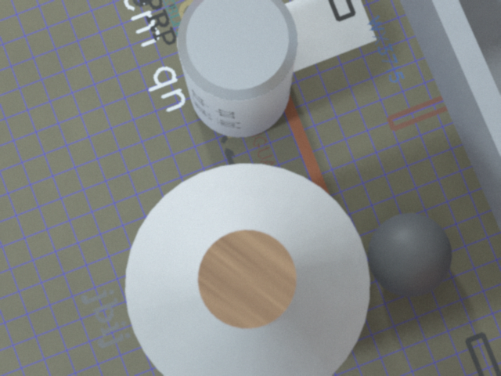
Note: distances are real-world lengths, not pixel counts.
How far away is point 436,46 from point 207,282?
317 mm

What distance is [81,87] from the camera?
29.18 inches

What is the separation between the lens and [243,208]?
0.465 meters

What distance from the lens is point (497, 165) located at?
0.677m

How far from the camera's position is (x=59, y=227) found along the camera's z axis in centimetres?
73.4

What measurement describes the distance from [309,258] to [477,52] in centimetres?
24.3

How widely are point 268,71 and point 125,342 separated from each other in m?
0.194

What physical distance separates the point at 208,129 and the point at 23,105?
0.327ft

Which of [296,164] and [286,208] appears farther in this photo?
[296,164]

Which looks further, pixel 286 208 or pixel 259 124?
pixel 259 124

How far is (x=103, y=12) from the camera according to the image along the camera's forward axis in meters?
0.745

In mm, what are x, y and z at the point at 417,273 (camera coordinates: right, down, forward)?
(83, 43, 692)

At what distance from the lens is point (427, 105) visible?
0.740 m

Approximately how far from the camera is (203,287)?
421 mm

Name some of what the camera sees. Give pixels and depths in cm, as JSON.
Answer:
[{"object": "can", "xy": [238, 63], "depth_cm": 60.7}]

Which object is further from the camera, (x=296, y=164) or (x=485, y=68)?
(x=296, y=164)

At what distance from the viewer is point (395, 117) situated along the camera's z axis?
2.426 feet

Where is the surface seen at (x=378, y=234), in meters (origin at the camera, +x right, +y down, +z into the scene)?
(0.065, 0.024, 0.703)
